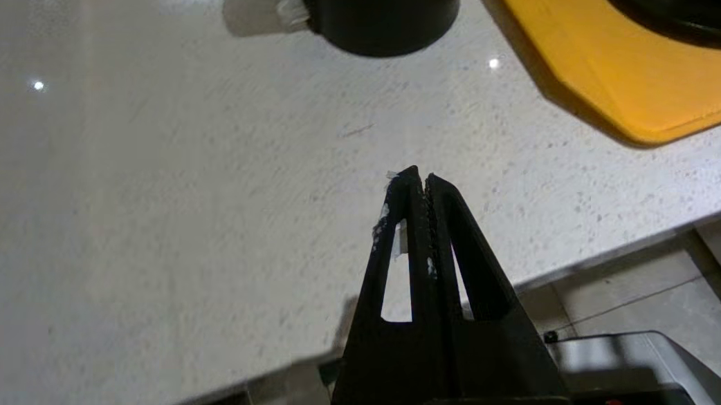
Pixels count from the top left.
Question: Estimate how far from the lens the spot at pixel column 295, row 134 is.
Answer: Depth: 35.2 cm.

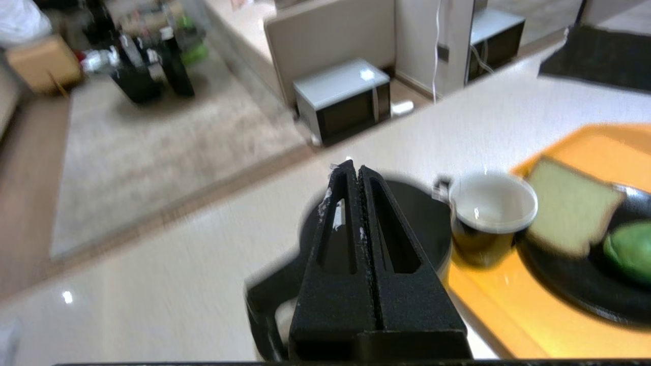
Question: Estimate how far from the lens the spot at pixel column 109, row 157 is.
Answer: Depth: 233.5 cm.

